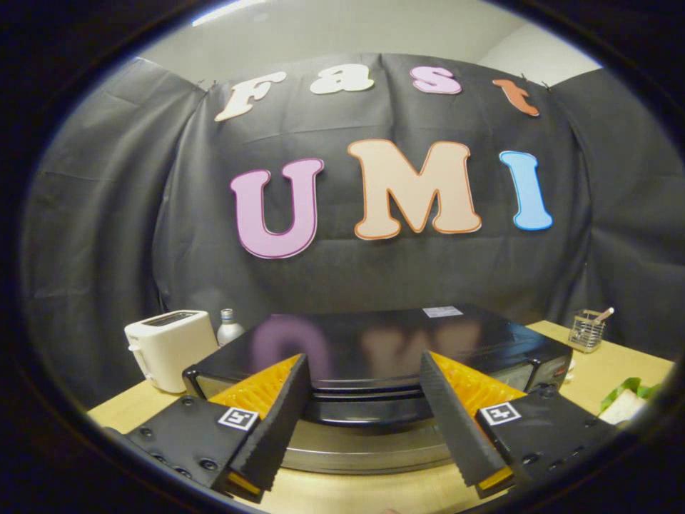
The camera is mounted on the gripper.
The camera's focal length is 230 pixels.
Give me the depth of the black toaster oven at (398,343). Measure in centimeters. A rough figure will do. Just the number.
Answer:
21
How far off is the small bottle at (228,327) from whoever took this picture? Measure in centimeters. A rough figure will do. Just the number.
Answer:
38
Estimate depth: the spot at pixel (380,120). Measure in centimeters. A rough figure will do. Just the number.
Answer:
60
Report the depth value at the spot at pixel (418,125). Measure in centimeters. A rough figure will do. Just the number.
Answer:
59
Less than 100 cm between the lens and the spot at pixel (358,108)?
Answer:
yes
Work out which of the spot at pixel (353,160) and the spot at pixel (252,415) is closer to the camera.
Answer:
spot at pixel (252,415)
How distant is the small bottle at (228,327) from the black toaster oven at (398,343)? Measure in centimeters. A rough figure will do. Just the number.
Answer:
32
